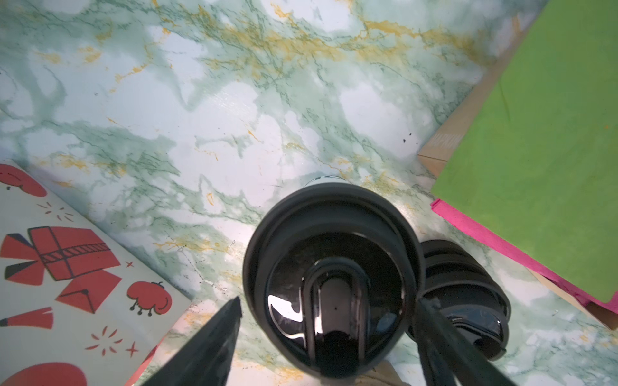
real distance the black sip lid at (334, 284) to the spot at pixel (355, 250) (cm) ... 1.6
distance from the spot at pixel (543, 123) to the spot at pixel (88, 255) (cm) ... 34.3
the spot at pixel (543, 123) distance from viewpoint (cm) ... 13.4
distance between the spot at pixel (189, 229) and the spot at pixel (73, 346) (cm) ... 9.9
estimated depth of the black sip lid at (334, 284) (cm) ... 9.0
